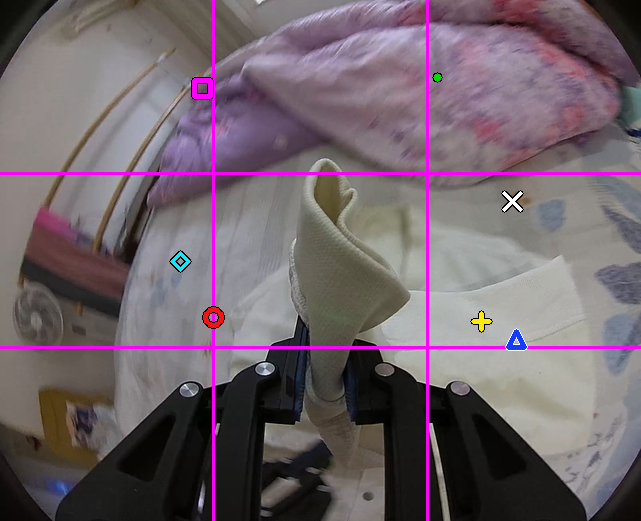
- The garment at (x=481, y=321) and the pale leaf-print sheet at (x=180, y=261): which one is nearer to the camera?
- The garment.
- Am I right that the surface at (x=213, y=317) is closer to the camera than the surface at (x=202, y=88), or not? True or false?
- True.
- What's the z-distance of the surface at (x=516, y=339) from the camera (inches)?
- 8.6in.
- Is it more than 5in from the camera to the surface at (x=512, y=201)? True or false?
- True.
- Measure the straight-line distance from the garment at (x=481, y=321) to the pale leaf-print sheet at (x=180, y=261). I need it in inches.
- 27.9in.
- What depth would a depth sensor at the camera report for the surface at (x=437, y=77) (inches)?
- 12.1in.
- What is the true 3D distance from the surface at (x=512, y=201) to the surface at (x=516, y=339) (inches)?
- 8.2in.
